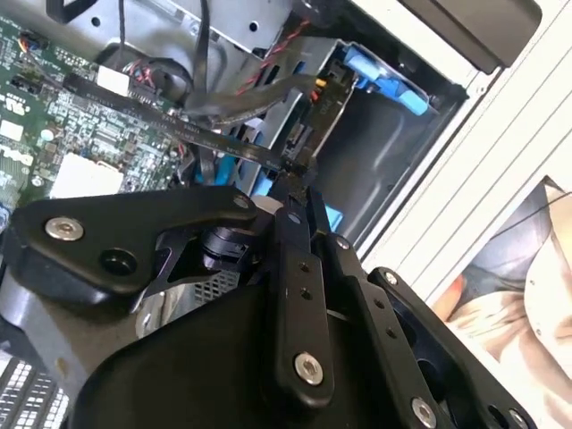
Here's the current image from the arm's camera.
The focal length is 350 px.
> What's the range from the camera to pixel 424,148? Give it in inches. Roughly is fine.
~7 inches
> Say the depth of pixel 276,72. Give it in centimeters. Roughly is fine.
~23 centimeters
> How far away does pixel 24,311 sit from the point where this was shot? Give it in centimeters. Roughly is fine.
~7 centimeters
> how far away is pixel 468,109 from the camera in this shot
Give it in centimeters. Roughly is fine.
~17 centimeters
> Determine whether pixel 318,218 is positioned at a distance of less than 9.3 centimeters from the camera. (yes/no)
no
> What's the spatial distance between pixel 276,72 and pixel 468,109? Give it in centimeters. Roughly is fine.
~12 centimeters
